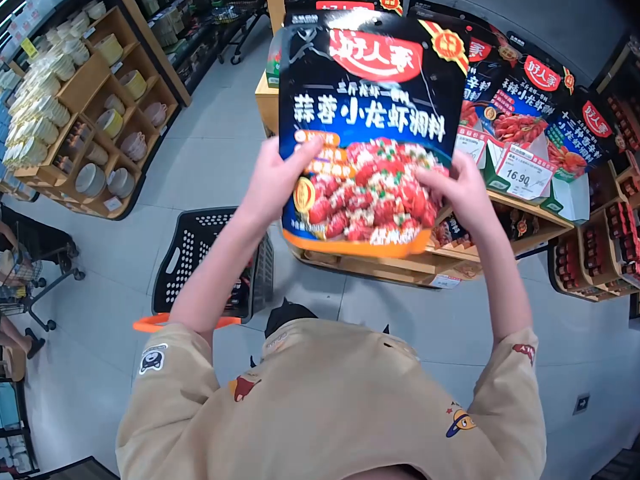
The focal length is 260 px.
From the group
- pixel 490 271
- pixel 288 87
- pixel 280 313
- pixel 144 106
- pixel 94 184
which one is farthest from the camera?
pixel 144 106

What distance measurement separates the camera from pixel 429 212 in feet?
0.907

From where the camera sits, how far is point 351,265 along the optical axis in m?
1.371

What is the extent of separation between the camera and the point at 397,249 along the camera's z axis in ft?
0.917

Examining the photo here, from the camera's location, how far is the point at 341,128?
230mm

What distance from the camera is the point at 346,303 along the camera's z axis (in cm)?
141.7

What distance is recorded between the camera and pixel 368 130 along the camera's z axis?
22.7cm

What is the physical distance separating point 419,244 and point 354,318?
3.975 feet

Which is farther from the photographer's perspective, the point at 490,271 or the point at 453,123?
the point at 490,271

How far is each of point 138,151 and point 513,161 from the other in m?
2.261

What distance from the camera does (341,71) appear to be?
20.6 centimetres

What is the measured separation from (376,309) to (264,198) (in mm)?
1344

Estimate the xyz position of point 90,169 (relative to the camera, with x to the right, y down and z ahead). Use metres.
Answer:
(-1.550, -0.510, 1.218)

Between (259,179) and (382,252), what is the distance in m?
0.148

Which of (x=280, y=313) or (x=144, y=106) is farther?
(x=144, y=106)

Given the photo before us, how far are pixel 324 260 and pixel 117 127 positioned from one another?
1.670m

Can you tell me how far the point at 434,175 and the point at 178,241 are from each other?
3.406ft

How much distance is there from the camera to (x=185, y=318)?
300 mm

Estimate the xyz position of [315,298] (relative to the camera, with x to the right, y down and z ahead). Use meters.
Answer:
(-0.022, 0.320, 1.421)

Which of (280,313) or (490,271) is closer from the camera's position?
(490,271)

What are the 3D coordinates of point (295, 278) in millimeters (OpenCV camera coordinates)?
(-139, 218, 1479)

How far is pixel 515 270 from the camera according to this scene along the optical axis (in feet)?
0.832

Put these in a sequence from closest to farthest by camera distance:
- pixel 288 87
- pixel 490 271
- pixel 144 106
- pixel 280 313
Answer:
pixel 288 87 < pixel 490 271 < pixel 280 313 < pixel 144 106
